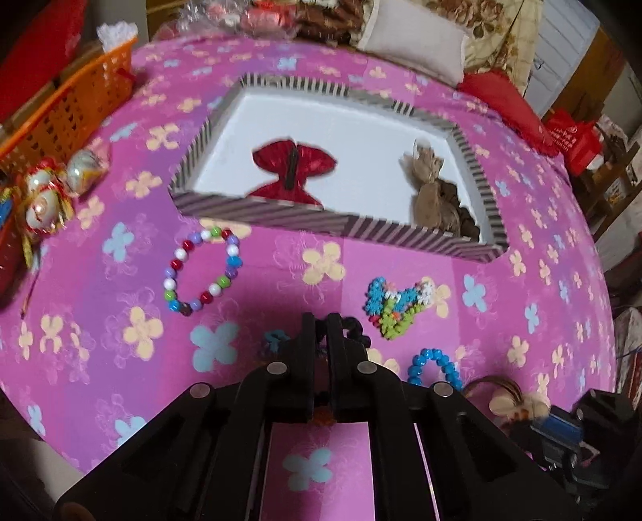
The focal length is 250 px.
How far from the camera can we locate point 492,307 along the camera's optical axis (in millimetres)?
215

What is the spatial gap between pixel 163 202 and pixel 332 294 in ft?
0.59

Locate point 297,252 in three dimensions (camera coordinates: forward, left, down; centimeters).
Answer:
(20.3, 1.7, -0.8)

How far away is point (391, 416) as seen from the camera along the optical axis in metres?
0.06

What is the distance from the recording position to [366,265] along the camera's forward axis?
0.683 feet

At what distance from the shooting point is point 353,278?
0.20 m

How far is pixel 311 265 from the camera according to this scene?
0.20 meters

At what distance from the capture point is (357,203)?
23.3cm

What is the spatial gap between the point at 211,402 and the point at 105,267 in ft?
0.64

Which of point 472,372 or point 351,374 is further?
point 472,372

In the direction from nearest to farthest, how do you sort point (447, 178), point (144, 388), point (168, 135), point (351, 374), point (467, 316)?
point (351, 374) < point (144, 388) < point (467, 316) < point (168, 135) < point (447, 178)

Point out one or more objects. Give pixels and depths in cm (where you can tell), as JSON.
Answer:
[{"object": "bead heart", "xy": [397, 299], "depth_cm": 18.4}, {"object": "striped tray", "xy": [281, 221], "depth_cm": 19.5}, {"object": "multicoloured bead bracelet", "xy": [201, 273]}, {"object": "brown bow clip", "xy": [433, 192], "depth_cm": 21.6}, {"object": "black scrunchie", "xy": [353, 329], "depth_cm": 16.2}, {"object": "orange basket", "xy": [68, 100]}]

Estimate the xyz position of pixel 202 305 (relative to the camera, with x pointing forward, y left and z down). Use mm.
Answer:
(168, 85, 32)

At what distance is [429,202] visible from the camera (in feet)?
0.71

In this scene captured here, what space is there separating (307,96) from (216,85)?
0.16 metres

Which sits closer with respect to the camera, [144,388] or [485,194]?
[144,388]

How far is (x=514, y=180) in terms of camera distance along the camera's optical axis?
0.35 metres

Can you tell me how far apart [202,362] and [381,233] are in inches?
6.81
